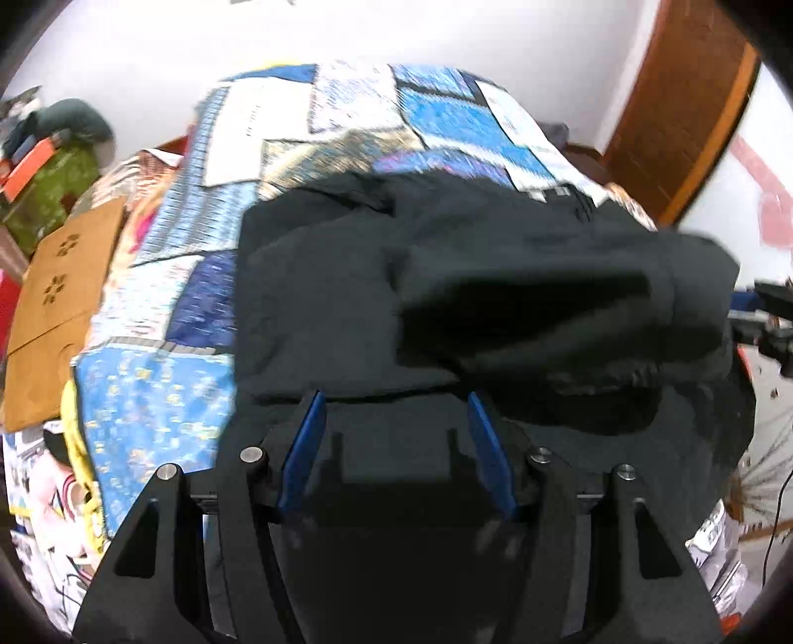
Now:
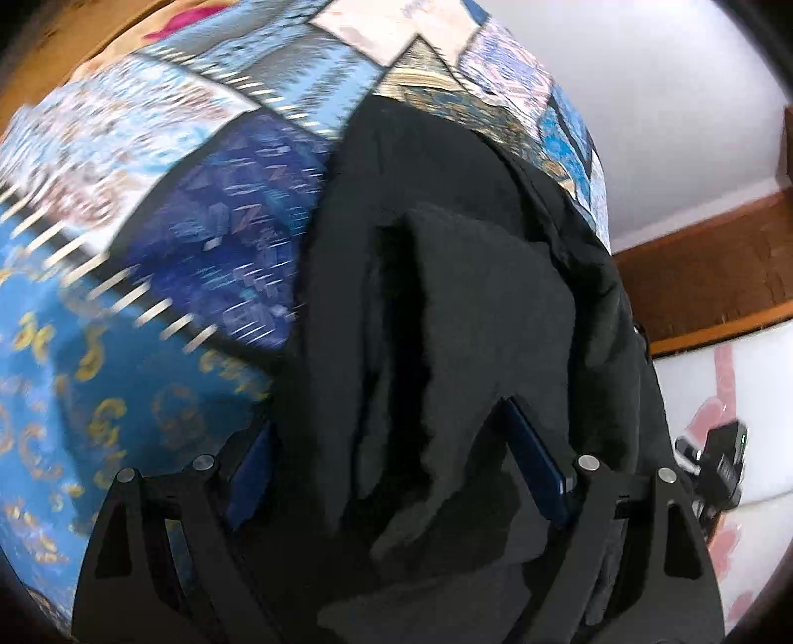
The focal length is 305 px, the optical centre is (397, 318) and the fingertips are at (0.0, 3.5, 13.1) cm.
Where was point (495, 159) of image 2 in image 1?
[305, 192]
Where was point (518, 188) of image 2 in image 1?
[323, 197]
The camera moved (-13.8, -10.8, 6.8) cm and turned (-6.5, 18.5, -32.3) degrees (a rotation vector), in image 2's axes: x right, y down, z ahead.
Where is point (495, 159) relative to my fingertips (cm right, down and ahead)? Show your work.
Same point in image 1: (305, 192)
Lens distortion: too large to triangulate
Depth by eye ~ 16.1 cm
Right of the camera ~ 6.0 cm
Down from the camera ~ -9.7 cm
From the fingertips = (right, down, depth) - fingertips = (6.0, -9.7, 16.1) - (0.0, 3.5, 13.1) = (6.0, -13.2, 3.0) cm
Would the fingertips close on that exact spot? no
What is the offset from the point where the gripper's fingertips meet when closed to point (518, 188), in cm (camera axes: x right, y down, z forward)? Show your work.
Same point in image 1: (323, 197)
Lens distortion: large, but it mostly cancels out here
Corrected for the turn = (323, 197) rotated by (6.5, -18.5, 32.3) degrees = (309, 87)
Parallax in x = 309 - 518 = -209 px
Pixels from centre = 309 - 397 = -88 px
Depth = (focal length * move right - pixels from centre * move ahead) / parallax = (305 * (-13.8) - (-88) * 6.8) / (-209) = (-4209 - (-598.4)) / (-209) = -3610.6 / (-209) = 17.3 cm
Right of the camera ~ 7.8 cm
Down from the camera ~ -8.4 cm
From the fingertips = (right, down, depth) - fingertips = (7.8, -8.4, 17.3) - (0.0, 3.5, 13.1) = (7.8, -11.9, 4.2) cm
Would the fingertips close on that exact spot? no
